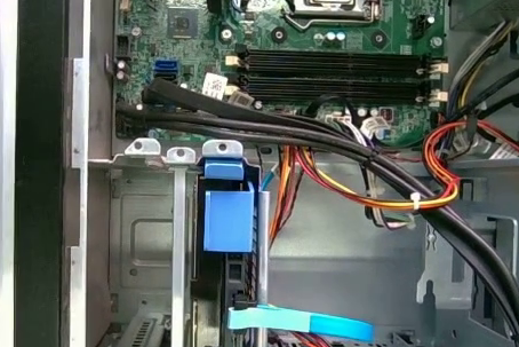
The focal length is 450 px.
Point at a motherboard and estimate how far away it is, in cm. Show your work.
Location: (258, 8)
Endpoints: (117, 19), (445, 27)
Size in pixels = √((445 − 117)² + (27 − 19)²) = 328 px
True size ≈ 24.8 cm
Depth = focal length × true size / size in pixels = 450 × 24.8 / 328 = 34.0 cm
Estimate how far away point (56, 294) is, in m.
0.178
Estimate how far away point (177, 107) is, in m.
0.277
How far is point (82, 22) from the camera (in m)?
0.184
